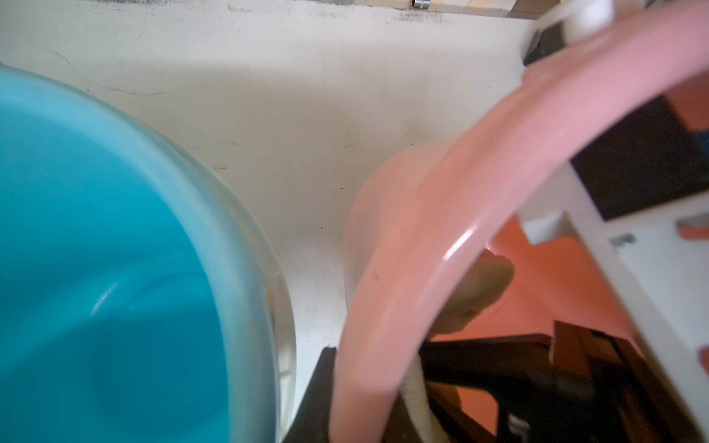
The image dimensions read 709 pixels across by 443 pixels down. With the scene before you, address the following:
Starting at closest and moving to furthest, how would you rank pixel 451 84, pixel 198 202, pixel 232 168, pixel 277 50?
1. pixel 198 202
2. pixel 232 168
3. pixel 277 50
4. pixel 451 84

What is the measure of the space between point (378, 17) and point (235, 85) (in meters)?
0.221

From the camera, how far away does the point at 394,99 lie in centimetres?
32.2

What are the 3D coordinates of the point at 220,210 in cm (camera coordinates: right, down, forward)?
(-3.7, -0.3, 6.9)

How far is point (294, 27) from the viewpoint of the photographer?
325mm

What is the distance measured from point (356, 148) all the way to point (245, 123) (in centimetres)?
13.0

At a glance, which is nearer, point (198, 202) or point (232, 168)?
point (198, 202)

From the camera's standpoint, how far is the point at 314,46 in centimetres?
32.3

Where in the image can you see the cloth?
[487, 284]

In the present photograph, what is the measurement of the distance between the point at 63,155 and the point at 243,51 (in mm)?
289

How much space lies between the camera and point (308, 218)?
269 millimetres

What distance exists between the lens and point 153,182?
0.219ft

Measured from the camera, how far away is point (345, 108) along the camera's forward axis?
1.011 ft

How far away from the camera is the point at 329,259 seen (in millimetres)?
263

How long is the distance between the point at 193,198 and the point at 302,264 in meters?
0.197

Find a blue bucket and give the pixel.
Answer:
(95, 250)

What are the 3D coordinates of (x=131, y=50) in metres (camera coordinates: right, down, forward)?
(-0.254, -0.182, 0.283)

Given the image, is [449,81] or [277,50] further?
[449,81]

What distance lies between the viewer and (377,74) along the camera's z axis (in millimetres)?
328
